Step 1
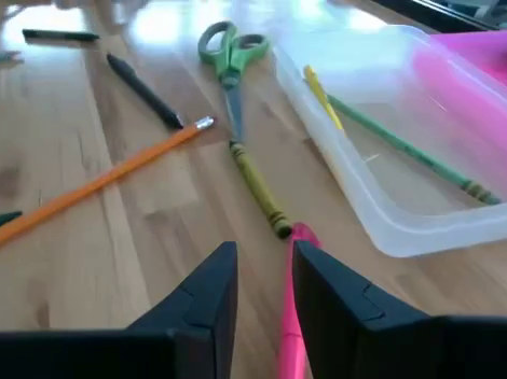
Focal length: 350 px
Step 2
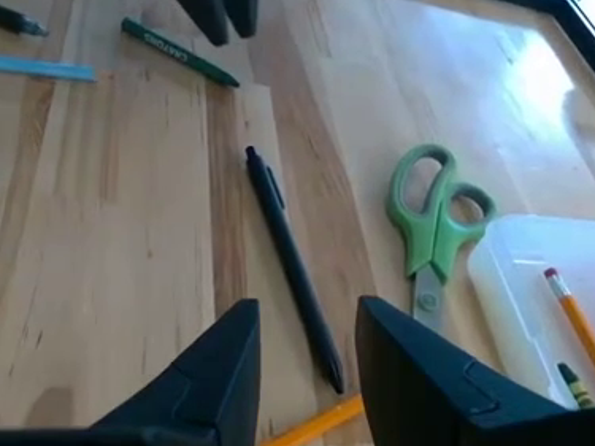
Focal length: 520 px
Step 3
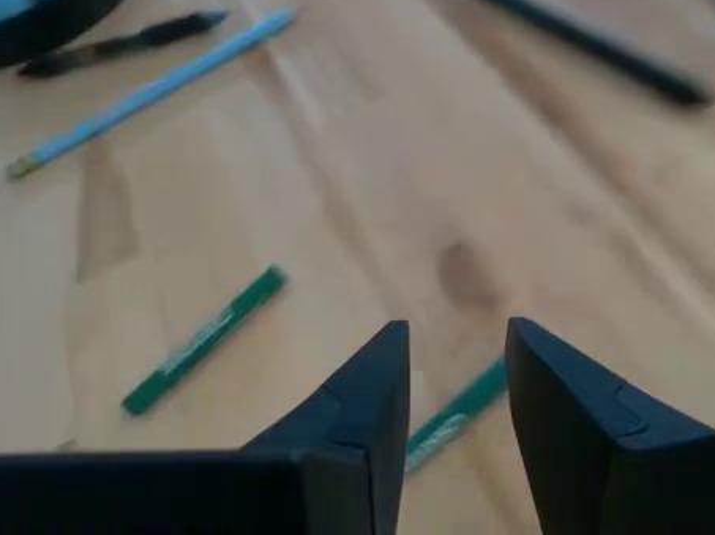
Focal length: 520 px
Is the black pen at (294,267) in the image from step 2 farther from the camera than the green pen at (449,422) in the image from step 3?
Yes
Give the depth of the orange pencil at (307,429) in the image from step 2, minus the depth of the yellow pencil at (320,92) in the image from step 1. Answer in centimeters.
-5.8 cm
